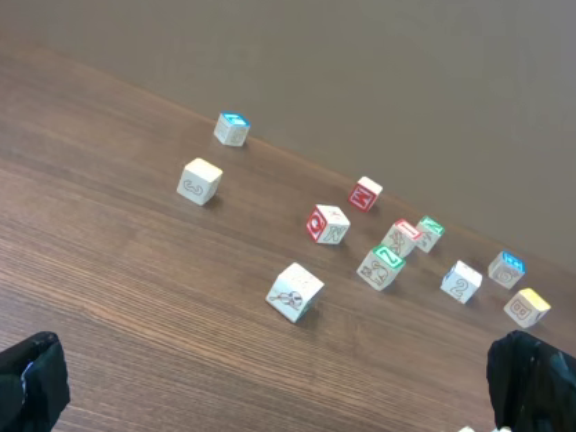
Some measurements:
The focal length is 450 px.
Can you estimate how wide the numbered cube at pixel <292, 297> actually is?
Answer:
3.2 cm
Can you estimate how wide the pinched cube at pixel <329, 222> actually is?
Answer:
3.8 cm
